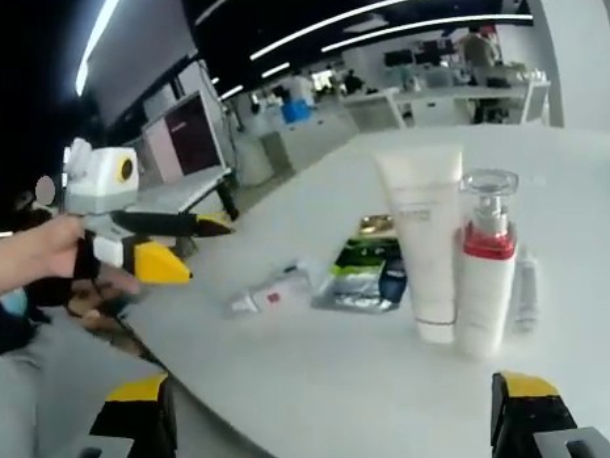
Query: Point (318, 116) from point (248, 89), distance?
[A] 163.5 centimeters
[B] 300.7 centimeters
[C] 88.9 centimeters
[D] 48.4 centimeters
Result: B
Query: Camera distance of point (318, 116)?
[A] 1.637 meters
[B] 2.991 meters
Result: B
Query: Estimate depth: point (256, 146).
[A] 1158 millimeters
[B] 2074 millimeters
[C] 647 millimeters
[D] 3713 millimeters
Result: D
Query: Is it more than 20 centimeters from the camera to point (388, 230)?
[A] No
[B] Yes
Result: B
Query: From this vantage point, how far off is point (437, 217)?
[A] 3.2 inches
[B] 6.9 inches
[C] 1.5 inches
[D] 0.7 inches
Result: B
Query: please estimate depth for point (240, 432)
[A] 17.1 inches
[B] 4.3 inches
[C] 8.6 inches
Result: C
